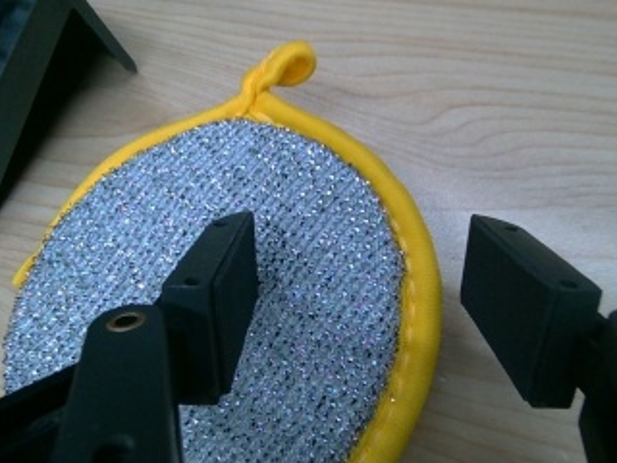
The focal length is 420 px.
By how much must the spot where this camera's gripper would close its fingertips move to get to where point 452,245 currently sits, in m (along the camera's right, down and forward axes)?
(0.031, -0.002, 0.017)

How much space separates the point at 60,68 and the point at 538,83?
0.20m

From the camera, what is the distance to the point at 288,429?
0.10 meters

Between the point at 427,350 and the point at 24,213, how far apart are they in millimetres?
158

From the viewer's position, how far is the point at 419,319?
102 mm

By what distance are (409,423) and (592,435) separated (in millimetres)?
42

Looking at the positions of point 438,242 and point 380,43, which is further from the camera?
point 380,43

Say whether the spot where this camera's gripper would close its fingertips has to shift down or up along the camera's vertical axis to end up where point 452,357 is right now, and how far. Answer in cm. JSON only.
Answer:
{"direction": "down", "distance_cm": 3.0}

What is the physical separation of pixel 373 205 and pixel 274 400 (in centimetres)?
5.4

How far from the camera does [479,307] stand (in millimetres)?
95

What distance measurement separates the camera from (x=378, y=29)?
0.16 m

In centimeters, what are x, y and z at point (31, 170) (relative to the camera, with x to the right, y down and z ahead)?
(-11.1, -2.5, 17.3)

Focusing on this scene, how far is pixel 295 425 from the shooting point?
9.5 cm

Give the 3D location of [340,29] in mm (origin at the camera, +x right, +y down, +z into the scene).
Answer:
(13, -81, 167)

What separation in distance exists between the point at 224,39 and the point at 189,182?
3.45 inches

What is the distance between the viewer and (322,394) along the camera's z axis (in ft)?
0.32

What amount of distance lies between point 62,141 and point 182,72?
0.06 m

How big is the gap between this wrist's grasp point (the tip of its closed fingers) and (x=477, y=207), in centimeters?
4.7

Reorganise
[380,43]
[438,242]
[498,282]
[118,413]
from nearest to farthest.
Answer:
[118,413]
[498,282]
[438,242]
[380,43]

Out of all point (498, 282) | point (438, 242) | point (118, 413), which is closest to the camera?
point (118, 413)

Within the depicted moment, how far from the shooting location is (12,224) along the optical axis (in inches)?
6.52

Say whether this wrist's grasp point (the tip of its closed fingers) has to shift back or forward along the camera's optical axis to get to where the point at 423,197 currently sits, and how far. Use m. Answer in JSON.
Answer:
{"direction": "forward", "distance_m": 0.024}

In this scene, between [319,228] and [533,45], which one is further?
[533,45]

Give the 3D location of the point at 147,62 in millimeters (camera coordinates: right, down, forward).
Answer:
(-69, -72, 182)

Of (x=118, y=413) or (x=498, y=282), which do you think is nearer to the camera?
(x=118, y=413)

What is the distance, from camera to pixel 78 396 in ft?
0.17

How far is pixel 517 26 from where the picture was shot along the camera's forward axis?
151 millimetres
